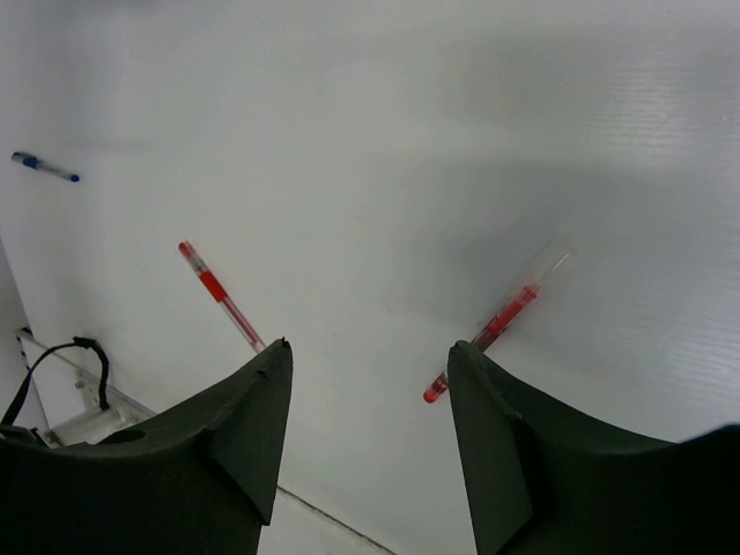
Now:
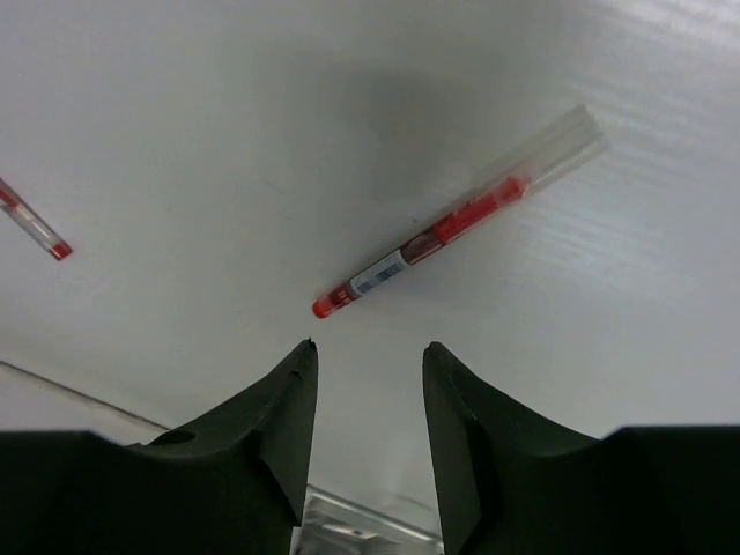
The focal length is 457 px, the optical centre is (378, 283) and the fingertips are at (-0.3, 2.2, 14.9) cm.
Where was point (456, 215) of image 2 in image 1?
[499, 316]
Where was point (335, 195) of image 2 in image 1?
[427, 313]
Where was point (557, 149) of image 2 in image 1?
[548, 262]
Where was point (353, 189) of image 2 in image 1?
[437, 307]
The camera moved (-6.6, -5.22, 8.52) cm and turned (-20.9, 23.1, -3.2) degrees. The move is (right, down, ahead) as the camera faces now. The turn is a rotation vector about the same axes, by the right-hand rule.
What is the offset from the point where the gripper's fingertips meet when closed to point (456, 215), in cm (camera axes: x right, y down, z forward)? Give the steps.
In image 1: (499, 316)
Lens distortion: small
With the camera's turn undone = (499, 316) rotated by (20.9, -23.1, 3.2) degrees = (313, 146)
Disparity in x = 313 - 456 = -143 px
Pixels from centre = 313 - 378 = -65 px
Depth = (focal length * move right - pixels from centre * move ahead) / disparity = (457 * (-6.6) - (-65) * 8.52) / (-143) = (-3016.2 - (-553.8)) / (-143) = -2462.4 / (-143) = 17.2 cm
Right of the camera = (x - centre x) * depth / focal length = (456 - 378) * 17.2 / 457 = 2.9 cm
Down from the camera = (y - centre y) * depth / focal length = (215 - 283) * 17.2 / 457 = -2.6 cm
From the fingertips = (right, down, depth) - fingertips = (2.9, -2.6, 17.2) - (-0.3, 2.2, 14.9) = (3.2, -4.8, 2.3) cm
Is that point where the fingertips would close? no
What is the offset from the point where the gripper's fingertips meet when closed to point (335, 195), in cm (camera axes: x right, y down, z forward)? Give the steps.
In image 1: (427, 313)
Lens distortion: small
With the camera's turn undone = (427, 313) rotated by (20.9, -23.1, 3.2) degrees = (237, 135)
Disparity in x = 237 - 335 = -98 px
Pixels from centre = 237 - 378 = -141 px
Depth = (focal length * move right - pixels from centre * move ahead) / disparity = (457 * (-6.6) - (-141) * 8.52) / (-98) = (-3016.2 - (-1201.32)) / (-98) = -1814.88 / (-98) = 18.5 cm
Right of the camera = (x - centre x) * depth / focal length = (335 - 378) * 18.5 / 457 = -1.7 cm
Down from the camera = (y - centre y) * depth / focal length = (195 - 283) * 18.5 / 457 = -3.6 cm
From the fingertips = (right, down, depth) - fingertips = (-1.7, -3.6, 18.5) - (-0.3, 2.2, 14.9) = (-1.4, -5.8, 3.6) cm
Is that point where the fingertips would close? no
